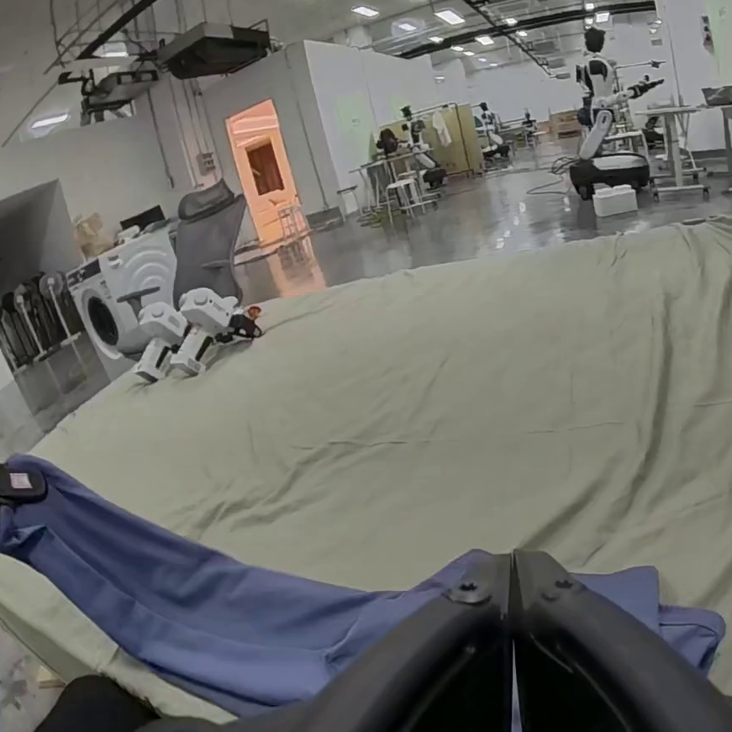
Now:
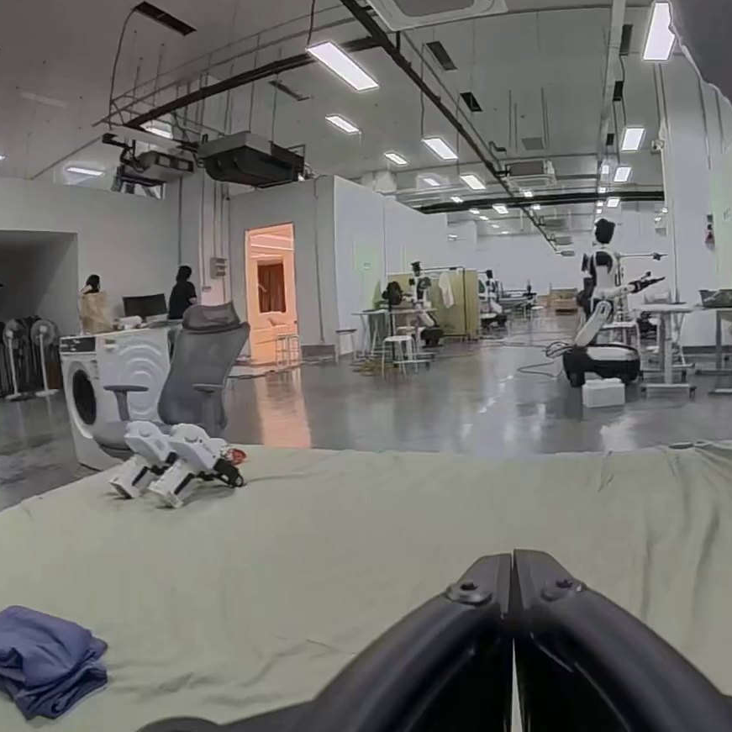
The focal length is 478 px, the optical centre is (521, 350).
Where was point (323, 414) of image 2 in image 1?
[338, 271]
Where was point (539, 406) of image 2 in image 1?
[553, 223]
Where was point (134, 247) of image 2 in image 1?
[117, 170]
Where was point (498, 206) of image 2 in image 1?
[482, 37]
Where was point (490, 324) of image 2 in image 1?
[493, 157]
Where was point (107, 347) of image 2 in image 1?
[112, 264]
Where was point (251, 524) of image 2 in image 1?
[271, 364]
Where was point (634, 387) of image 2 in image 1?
[646, 193]
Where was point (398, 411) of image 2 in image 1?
[413, 253]
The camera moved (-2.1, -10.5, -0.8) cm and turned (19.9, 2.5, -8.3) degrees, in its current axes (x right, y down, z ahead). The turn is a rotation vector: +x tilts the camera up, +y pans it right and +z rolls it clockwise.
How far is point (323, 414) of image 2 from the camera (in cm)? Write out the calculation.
Match in image 1: (338, 271)
Lens distortion: too large to triangulate
Depth: about 391.2 cm
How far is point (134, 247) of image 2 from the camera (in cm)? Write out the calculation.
Match in image 1: (117, 170)
Lens distortion: too large to triangulate
Depth: about 565.0 cm
